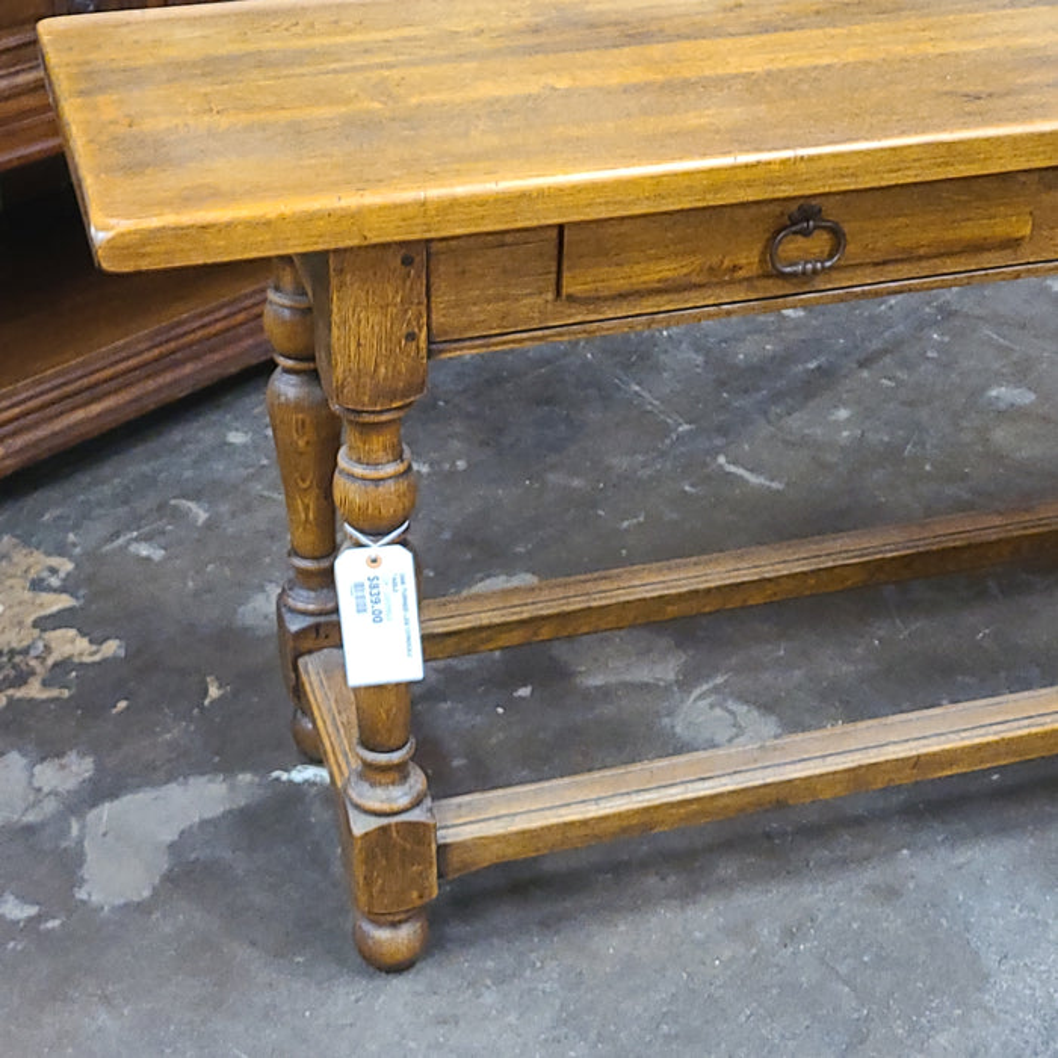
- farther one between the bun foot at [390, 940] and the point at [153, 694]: The point at [153, 694]
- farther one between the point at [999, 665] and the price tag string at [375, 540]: The point at [999, 665]
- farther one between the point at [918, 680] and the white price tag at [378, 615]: The point at [918, 680]
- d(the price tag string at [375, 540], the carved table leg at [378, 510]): 0.04m
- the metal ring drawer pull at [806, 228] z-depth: 1.85m
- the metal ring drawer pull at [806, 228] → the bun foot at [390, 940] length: 0.83m
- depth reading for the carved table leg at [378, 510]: 1.89m
